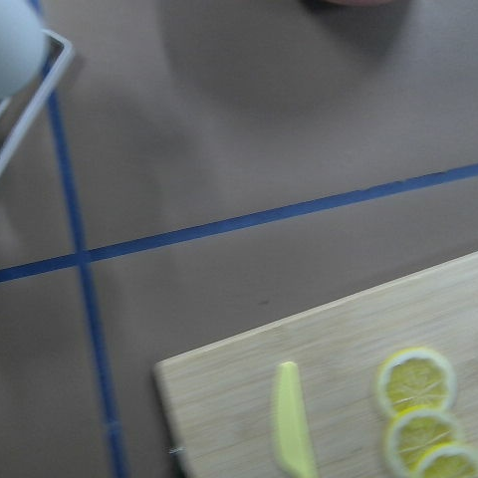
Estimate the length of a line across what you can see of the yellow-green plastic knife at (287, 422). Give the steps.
True size: about 2.7 cm
Endpoints: (272, 425), (306, 419)
Size in the image = sqrt((306 - 272)^2 + (425 - 419)^2) = 35 px
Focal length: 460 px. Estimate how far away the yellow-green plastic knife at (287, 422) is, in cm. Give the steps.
Depth = focal length * true size / size in the image = 460 * 2.7 / 35 = 35.5 cm
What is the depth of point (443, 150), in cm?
38.4
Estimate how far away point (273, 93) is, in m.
0.389
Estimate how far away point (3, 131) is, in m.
0.382
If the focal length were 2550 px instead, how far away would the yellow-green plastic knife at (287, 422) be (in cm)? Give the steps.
Depth = focal length * true size / size in the image = 2550 * 2.7 / 35 = 196.7 cm
